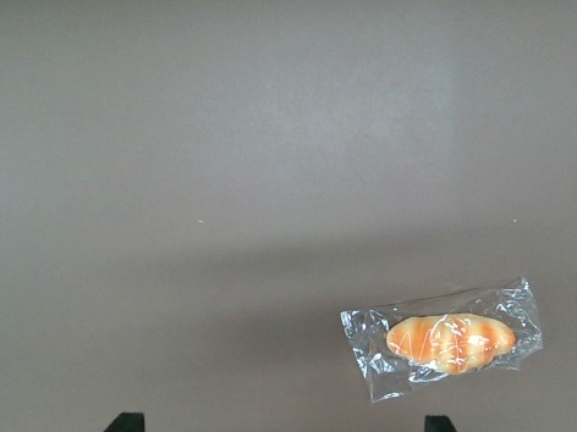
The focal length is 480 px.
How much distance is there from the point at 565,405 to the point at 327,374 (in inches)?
10.67

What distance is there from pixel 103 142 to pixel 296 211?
21.8 centimetres

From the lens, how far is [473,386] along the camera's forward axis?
506 millimetres

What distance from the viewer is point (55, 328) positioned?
54.4 cm

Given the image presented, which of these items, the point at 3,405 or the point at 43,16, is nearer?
the point at 43,16

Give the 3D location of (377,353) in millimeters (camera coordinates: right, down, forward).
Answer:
(96, 149, 501)

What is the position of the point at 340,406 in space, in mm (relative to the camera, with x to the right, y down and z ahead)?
(59, 217, 521)

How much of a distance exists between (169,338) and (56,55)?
32.3 centimetres

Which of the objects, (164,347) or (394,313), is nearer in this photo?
(394,313)

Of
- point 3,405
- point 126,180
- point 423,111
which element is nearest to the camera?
point 423,111

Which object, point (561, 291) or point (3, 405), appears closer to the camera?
point (561, 291)

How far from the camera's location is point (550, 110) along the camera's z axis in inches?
18.79

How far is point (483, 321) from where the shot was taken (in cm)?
47.6

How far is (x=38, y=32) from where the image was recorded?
0.515m

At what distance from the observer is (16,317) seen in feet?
1.793

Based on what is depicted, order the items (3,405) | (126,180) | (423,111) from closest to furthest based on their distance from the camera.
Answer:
(423,111)
(126,180)
(3,405)

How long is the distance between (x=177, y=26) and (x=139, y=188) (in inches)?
6.77

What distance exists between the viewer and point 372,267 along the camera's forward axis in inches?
19.94

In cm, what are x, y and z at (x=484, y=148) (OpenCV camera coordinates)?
(20.4, -7.1, 48.6)

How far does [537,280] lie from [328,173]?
25.3 cm

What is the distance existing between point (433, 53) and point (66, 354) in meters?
0.519

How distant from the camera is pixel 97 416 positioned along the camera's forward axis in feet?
1.794

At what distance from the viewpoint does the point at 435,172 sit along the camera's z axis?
1.618ft
